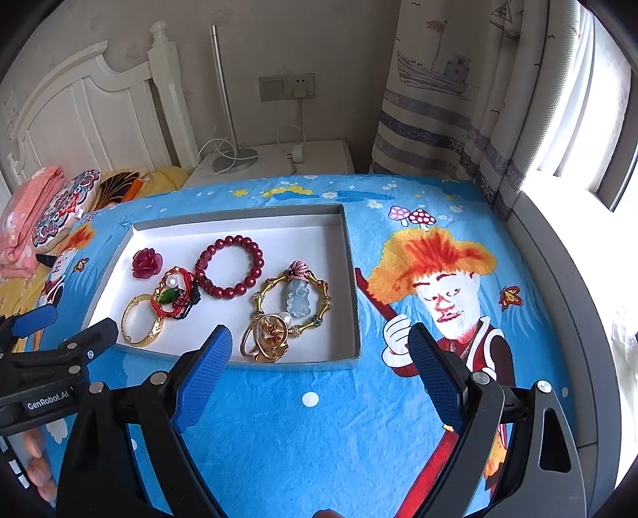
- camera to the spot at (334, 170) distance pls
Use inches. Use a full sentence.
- Relative to the camera, the spot at (334, 170) sits at a depth of 24.8 in.
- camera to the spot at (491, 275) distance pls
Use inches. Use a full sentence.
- Relative to the camera, the spot at (491, 275) sits at a depth of 9.3 in.
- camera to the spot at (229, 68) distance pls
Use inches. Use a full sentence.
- Relative to the camera, the spot at (229, 68) sits at a depth of 21.5 in.
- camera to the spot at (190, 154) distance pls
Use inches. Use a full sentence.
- Relative to the camera, the spot at (190, 154) sits at a depth of 27.9 in.
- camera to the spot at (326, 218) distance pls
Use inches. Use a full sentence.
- Relative to the camera, the spot at (326, 218) sits at a depth of 10.8 in.
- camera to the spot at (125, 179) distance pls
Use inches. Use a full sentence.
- Relative to the camera, the spot at (125, 179) sits at a depth of 24.6 in.
